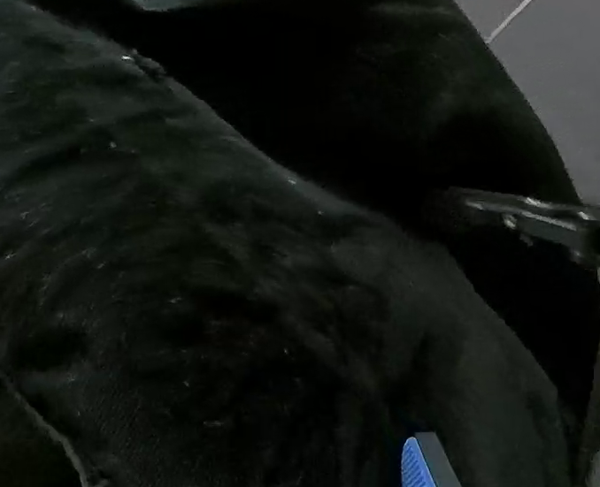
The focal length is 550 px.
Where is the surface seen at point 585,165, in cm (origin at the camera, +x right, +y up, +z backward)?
(53.0, 15.6, -90.1)

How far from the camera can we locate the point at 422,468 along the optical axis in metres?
0.100

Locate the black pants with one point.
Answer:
(159, 239)

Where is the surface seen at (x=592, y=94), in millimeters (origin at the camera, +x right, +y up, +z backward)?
(534, 287, -864)

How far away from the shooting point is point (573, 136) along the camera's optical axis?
0.898 meters

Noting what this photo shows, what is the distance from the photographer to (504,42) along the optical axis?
0.904 m

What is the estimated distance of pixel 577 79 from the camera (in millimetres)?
869

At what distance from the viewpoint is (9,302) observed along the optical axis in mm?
93

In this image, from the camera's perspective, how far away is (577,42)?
2.792 feet

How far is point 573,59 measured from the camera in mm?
862

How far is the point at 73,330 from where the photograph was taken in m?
0.093
